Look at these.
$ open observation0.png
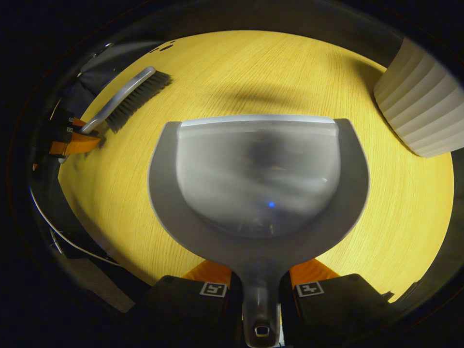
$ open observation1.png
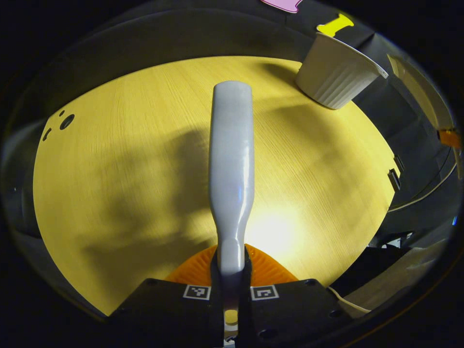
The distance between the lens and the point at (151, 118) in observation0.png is 23.0 cm.
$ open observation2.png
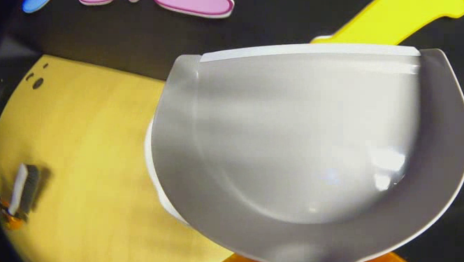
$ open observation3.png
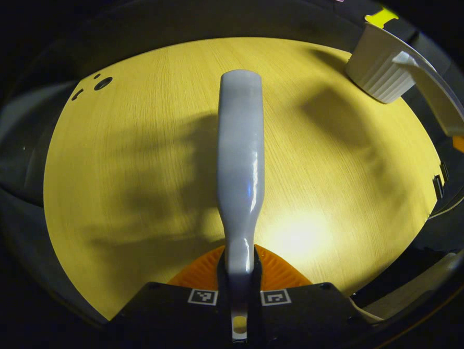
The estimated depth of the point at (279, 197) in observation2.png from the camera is 14.7 cm.
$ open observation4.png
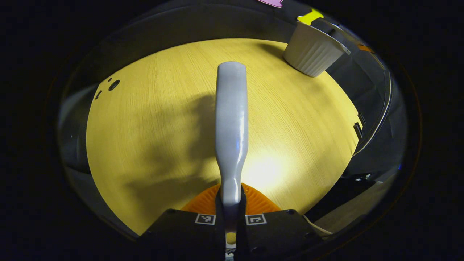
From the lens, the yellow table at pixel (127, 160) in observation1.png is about 17.4 cm away.
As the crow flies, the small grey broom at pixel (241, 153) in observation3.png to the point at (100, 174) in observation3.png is 19.9 cm.
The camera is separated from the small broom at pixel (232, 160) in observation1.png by 10.1 cm.
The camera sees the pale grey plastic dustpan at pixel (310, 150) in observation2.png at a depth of 14.8 cm.
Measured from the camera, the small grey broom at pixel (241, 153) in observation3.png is 9.7 cm away.
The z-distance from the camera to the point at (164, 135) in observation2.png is 15.6 cm.
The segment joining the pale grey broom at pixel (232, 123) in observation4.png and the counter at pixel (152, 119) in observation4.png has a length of 16.7 cm.
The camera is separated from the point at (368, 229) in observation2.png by 10.2 cm.
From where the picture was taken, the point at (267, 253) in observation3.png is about 11.3 cm away.
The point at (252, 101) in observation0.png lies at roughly 19.2 cm from the camera.
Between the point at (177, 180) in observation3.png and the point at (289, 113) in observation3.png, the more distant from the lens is the point at (289, 113) in observation3.png.
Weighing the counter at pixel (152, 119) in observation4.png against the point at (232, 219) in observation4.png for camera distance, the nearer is the point at (232, 219) in observation4.png.
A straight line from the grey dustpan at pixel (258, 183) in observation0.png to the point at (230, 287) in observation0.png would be 11.2 cm long.
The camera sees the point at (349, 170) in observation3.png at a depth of 18.2 cm.
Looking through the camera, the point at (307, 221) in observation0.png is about 13.5 cm away.
